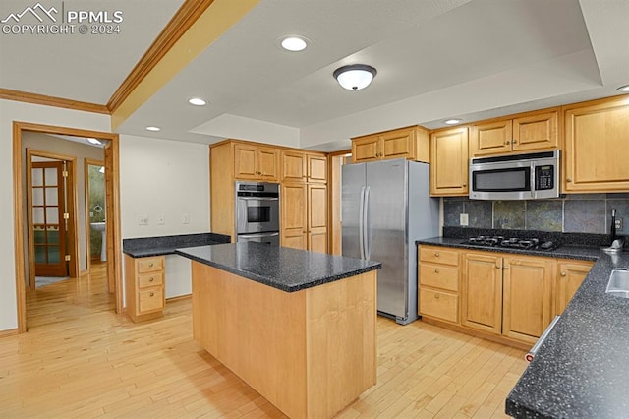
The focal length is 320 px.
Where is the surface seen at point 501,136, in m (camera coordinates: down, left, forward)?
(-0.72, -1.84, 3.19)

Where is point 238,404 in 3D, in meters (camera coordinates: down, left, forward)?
(1.31, 0.51, 2.18)

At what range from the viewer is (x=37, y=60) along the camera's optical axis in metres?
2.53

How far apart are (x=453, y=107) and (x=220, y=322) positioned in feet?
9.49

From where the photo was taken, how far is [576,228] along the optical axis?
3.06 metres

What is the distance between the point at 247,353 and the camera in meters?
2.28

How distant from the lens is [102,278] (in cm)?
576

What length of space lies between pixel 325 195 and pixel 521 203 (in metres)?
2.79

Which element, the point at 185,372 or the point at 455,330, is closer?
the point at 185,372

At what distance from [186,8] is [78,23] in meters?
0.79

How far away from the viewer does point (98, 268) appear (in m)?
6.71

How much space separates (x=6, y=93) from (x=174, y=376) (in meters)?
3.21

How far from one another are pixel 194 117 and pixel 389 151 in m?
2.17

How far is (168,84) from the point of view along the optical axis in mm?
2314

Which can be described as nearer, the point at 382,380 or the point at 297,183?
the point at 382,380

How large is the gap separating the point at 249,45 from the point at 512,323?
3.12 meters

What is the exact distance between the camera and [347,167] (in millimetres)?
4055

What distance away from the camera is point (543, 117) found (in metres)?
2.93

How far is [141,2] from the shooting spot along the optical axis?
1.82 m

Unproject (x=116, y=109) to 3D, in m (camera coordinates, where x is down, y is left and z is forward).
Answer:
(-1.09, 2.17, 3.55)

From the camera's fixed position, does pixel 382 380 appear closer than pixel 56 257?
Yes

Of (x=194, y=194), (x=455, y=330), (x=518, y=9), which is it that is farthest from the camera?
(x=194, y=194)

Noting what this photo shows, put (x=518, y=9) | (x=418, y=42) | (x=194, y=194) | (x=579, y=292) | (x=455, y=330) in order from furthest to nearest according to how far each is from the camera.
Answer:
(x=194, y=194)
(x=455, y=330)
(x=418, y=42)
(x=518, y=9)
(x=579, y=292)
